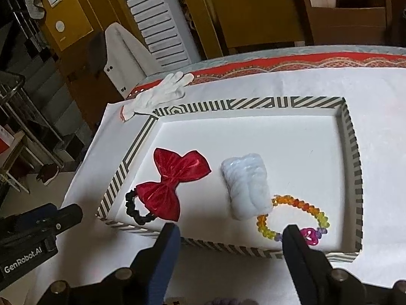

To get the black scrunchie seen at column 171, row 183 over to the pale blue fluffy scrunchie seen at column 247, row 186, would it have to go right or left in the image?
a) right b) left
a

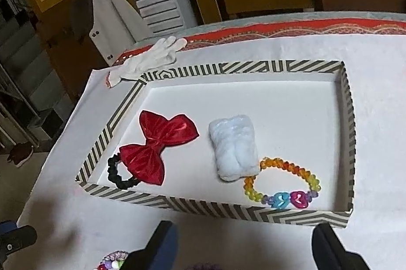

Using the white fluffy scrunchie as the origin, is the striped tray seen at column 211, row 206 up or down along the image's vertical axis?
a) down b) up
a

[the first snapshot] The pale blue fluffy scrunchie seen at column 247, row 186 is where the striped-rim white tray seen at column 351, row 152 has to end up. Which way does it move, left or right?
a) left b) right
a

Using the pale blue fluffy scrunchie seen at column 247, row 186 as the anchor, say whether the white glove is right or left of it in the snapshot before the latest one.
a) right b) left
b

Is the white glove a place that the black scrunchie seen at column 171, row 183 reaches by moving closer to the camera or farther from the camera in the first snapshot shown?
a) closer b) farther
b

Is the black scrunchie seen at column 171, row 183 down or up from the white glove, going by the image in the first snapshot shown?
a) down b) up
a

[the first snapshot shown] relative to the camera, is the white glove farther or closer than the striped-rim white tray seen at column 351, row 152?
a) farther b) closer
a

